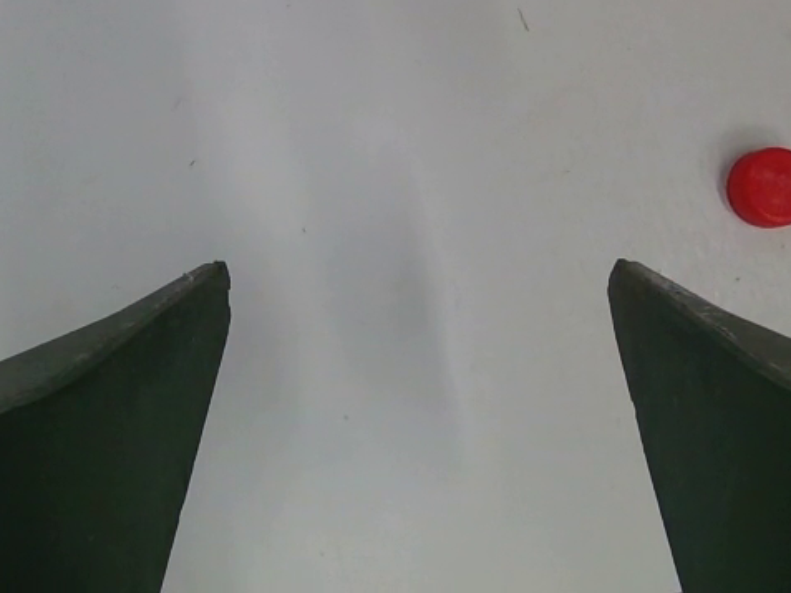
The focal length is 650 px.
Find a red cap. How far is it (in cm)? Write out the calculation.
Location: (770, 188)
Edges: (771, 148), (771, 227)
Apparent span = 227 − 148 = 79 px
True span ≈ 3.1 cm
Distance = focal length × true span / apparent span = 650 × 3.1 / 79 = 25.5 cm
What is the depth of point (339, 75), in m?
0.272
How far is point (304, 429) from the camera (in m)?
0.256
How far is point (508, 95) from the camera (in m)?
0.268
